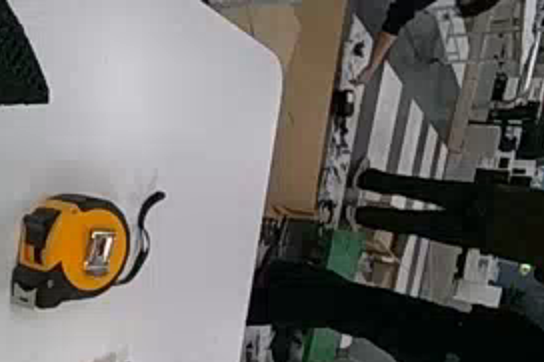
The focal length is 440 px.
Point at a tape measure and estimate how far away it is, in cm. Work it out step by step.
Position in the image: (75, 235)
Endpoints: (87, 196), (90, 296)
Size in the image = √((90 - 87)² + (296 - 196)²) = 100 px
Physical size ≈ 7.2 cm
Depth = focal length · physical size / size in the image = 440 · 7.2 / 100 = 31.7 cm
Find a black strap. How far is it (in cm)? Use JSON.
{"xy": [159, 195], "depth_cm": 38.5}
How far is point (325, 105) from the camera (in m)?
2.222
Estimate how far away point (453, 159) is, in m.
5.986
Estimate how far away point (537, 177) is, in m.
8.115
